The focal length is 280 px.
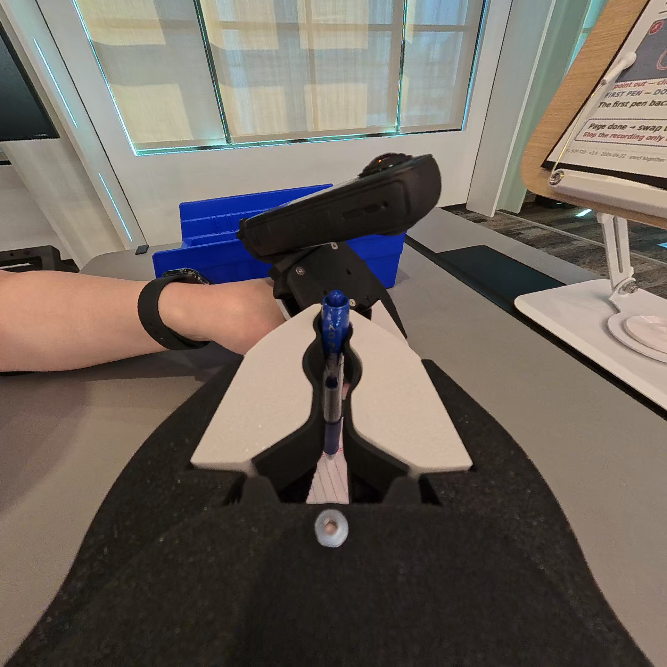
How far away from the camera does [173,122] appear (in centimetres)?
213.1

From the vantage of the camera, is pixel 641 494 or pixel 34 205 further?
pixel 34 205

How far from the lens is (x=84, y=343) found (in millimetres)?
240

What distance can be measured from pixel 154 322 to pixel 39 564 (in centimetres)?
15.3

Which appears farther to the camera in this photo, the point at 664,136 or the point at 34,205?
the point at 34,205

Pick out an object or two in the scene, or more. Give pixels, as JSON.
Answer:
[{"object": "large paned window", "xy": [270, 72]}]

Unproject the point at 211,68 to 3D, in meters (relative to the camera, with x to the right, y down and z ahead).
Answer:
(-0.889, -1.930, 2.037)

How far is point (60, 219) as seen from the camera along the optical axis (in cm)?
197.2

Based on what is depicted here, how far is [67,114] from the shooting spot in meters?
1.657

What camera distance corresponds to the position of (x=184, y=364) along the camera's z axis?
0.287 meters

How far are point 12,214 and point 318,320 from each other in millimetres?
3211

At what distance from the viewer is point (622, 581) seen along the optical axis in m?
0.143

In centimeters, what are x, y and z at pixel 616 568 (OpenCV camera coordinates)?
(14.8, 12.3, 14.7)

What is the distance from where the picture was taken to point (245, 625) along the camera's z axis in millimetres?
38

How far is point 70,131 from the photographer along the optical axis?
1.675 meters

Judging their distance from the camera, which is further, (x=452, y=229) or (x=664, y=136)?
(x=452, y=229)

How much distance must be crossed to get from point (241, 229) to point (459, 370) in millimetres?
219

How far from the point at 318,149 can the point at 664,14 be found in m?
2.693
